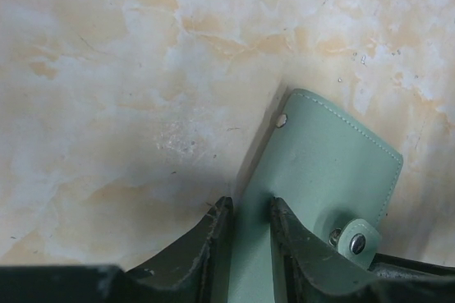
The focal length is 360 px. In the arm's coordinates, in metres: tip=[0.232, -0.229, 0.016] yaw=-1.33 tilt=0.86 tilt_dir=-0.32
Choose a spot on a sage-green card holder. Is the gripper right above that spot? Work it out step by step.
Sage-green card holder: pixel (328, 166)
Spot straight below the gripper: (248, 206)
Gap right in the image ≈ 0.037 m
Gap up in the image ≈ 0.016 m
Image right, in the arm's axes = (cos(yaw), sin(yaw)) = (cos(-1.33), sin(-1.33)) = (0.238, -0.971)
Image up, in the arm's axes = (-sin(yaw), cos(yaw)) = (0.971, 0.238)
Move = gap right × image right + gap up × image up = 0.037 × (0.238, -0.971) + 0.016 × (0.971, 0.238) = (0.024, -0.032) m
Goal = tip + move = (0.232, -0.229) + (0.024, -0.032) = (0.256, -0.261) m
Distance to move = √(0.024² + (-0.032)²) = 0.040 m
Lined up (within 0.02 m)? 0.040 ≥ 0.02, so no
